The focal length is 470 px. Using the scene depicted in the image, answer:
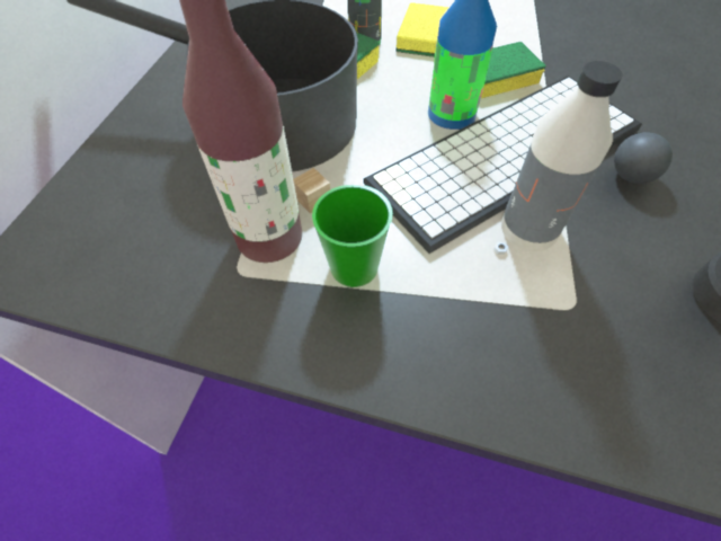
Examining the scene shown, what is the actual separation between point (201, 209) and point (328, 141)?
0.575ft

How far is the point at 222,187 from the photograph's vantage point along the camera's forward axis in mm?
423

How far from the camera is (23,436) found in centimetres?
120.7

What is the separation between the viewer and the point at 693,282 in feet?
1.606

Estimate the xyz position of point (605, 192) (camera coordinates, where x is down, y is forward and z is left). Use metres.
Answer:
(-0.095, 0.568, -0.298)

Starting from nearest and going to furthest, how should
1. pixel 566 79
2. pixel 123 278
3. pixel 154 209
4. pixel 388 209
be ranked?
pixel 388 209 → pixel 123 278 → pixel 154 209 → pixel 566 79

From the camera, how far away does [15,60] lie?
0.573 metres

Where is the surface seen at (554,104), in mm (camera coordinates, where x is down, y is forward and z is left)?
(-225, 632, -264)

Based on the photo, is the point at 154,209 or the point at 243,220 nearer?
the point at 243,220

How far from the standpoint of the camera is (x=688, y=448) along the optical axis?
404 mm

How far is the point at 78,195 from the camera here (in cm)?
57.5

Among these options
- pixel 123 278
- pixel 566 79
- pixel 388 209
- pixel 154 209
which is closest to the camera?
pixel 388 209

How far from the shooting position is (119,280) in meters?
0.506

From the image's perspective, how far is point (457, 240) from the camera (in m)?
0.529

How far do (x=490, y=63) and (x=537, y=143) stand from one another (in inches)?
11.78

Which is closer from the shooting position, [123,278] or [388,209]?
[388,209]

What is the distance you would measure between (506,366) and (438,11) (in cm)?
59.1

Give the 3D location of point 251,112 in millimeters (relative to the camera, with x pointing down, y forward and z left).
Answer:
(-122, 361, 84)

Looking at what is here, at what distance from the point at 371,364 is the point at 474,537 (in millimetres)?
849

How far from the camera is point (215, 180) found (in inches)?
16.59

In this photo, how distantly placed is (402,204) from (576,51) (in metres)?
0.437

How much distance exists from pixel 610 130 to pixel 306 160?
1.099ft
